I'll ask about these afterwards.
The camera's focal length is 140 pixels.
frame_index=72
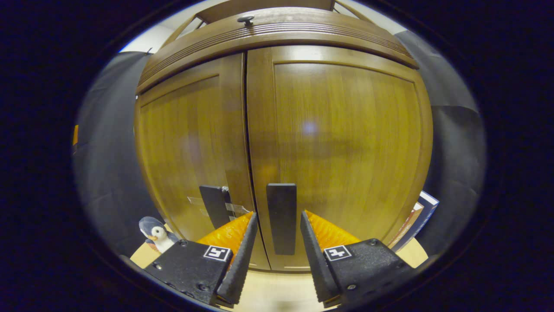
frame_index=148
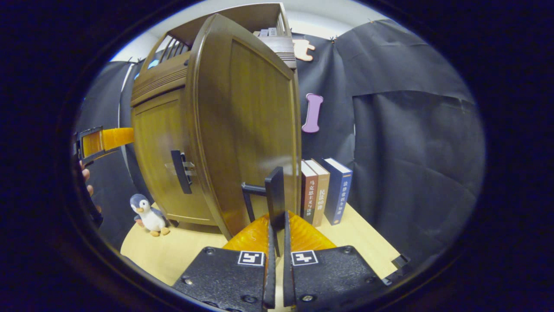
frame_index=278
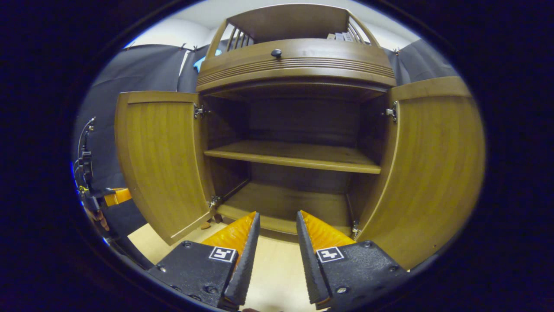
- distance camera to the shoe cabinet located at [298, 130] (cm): 56.8
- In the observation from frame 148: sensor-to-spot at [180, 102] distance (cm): 27.2
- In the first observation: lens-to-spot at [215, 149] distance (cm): 15.9
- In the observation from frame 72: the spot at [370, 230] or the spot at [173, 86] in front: spot at [173, 86]
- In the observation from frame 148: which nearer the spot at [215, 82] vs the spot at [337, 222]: spot at [215, 82]
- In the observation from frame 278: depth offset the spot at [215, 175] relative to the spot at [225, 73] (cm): 19.0
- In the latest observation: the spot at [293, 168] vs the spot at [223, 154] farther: spot at [293, 168]
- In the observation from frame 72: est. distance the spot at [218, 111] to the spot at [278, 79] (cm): 8.1
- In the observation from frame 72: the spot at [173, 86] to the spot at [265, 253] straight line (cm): 36.4
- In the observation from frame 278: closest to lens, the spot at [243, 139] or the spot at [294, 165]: spot at [294, 165]
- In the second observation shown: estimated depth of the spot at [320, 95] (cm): 81.7
